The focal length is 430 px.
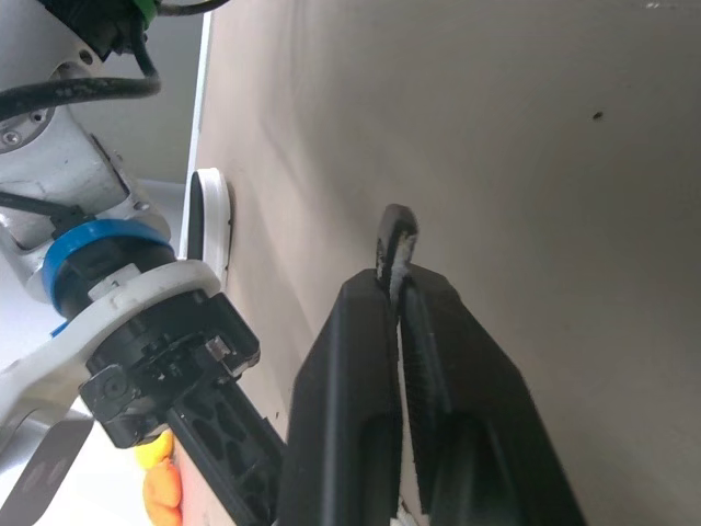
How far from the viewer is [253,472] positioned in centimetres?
13.9

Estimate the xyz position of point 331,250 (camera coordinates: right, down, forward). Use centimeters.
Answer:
(-0.9, -0.5, 18.2)

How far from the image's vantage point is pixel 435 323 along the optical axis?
0.229 feet

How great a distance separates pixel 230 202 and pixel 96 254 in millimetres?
241

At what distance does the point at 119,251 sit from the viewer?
0.17 metres

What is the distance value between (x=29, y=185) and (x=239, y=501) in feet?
0.45

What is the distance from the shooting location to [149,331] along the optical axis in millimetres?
144

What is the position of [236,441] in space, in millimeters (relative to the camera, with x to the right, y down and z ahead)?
(-38, 58, 140)

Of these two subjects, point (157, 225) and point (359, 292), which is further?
point (157, 225)

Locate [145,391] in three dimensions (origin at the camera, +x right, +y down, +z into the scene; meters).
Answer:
(-0.066, 0.041, 0.137)

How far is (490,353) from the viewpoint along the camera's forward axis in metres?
0.07

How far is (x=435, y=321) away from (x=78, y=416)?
0.425 feet

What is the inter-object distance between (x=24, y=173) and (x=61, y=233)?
0.083 ft

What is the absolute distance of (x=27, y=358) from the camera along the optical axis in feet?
0.43

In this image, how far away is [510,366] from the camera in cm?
6.7

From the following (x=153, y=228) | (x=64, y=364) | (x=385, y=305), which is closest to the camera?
(x=385, y=305)

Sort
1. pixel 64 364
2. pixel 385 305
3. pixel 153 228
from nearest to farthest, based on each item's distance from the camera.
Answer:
pixel 385 305 < pixel 64 364 < pixel 153 228

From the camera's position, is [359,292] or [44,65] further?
[44,65]

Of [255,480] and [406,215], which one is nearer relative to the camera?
[406,215]

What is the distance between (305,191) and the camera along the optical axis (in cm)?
21.1

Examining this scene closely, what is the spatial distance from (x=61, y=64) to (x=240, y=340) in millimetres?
129

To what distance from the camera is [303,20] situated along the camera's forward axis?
222mm

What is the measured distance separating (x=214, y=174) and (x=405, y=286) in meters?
0.32
